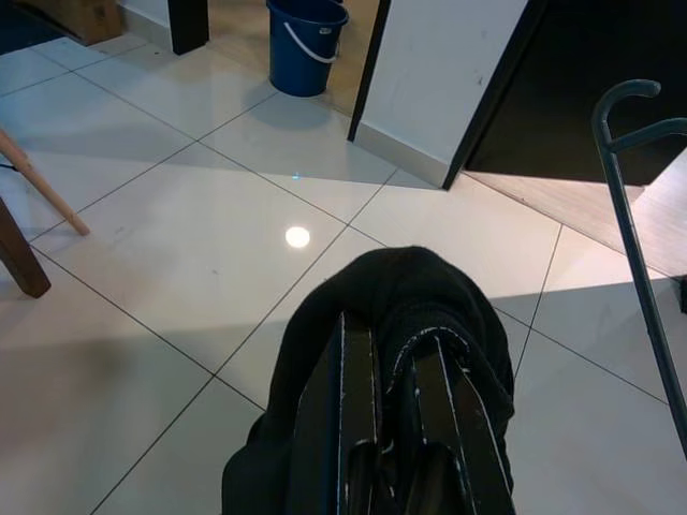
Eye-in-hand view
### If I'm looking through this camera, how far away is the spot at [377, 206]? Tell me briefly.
Around 1.277 metres.

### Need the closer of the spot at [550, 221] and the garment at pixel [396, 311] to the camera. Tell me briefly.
Should be the garment at pixel [396, 311].

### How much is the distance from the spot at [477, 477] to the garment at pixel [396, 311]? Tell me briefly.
Around 0.039 metres, point to point.

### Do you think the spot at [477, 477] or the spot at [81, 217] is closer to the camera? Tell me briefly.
The spot at [477, 477] is closest.

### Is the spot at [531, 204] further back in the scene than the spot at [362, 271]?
Yes.

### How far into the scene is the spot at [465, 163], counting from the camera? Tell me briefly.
1.432 metres, roughly.

